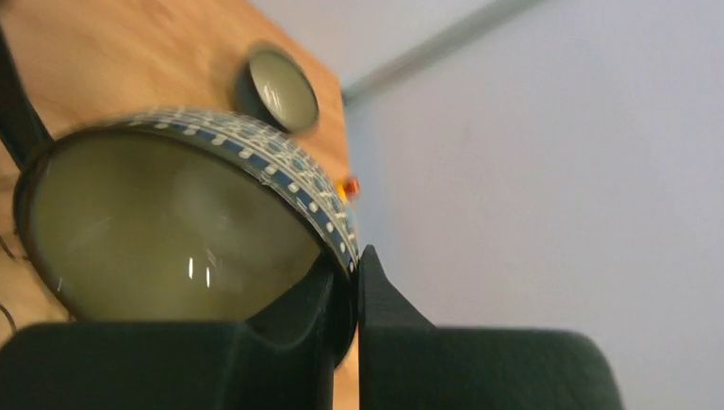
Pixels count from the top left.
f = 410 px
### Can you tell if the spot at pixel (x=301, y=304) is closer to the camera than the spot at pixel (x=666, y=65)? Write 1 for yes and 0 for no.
1

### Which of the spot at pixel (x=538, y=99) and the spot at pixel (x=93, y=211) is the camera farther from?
the spot at pixel (x=538, y=99)

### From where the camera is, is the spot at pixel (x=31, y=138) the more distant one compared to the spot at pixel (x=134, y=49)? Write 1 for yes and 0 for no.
0

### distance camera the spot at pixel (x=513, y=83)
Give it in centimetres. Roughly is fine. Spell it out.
sixty-five centimetres

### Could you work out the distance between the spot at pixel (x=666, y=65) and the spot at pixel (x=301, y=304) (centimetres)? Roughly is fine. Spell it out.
sixty-three centimetres

